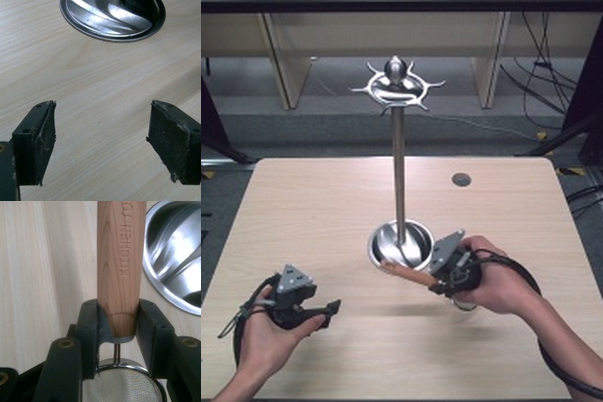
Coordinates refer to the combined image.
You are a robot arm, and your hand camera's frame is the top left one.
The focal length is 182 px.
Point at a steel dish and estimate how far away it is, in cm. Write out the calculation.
Location: (113, 19)
Edges: (67, 21), (163, 21)
Apparent span = 163 − 67 = 96 px
True span ≈ 13.4 cm
Depth = focal length × true span / apparent span = 182 × 13.4 / 96 = 25.4 cm
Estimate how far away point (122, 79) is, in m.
0.203
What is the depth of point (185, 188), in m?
0.153
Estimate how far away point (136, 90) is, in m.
0.197
